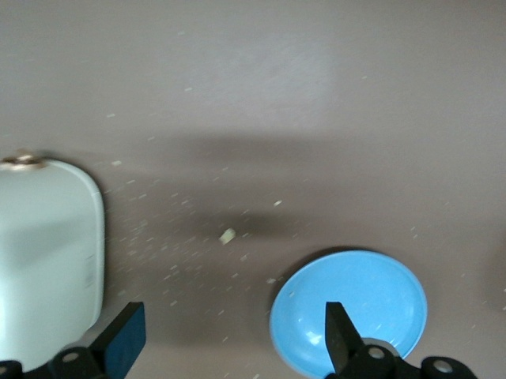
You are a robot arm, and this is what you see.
L/R offset from the jaws to the blue plate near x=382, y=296:
Right 18 cm
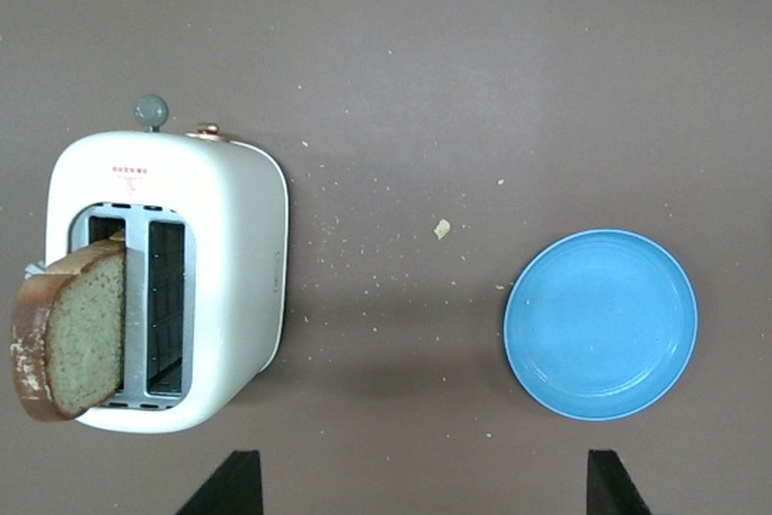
L/R offset from the jaws to the toaster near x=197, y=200:
Left 18 cm
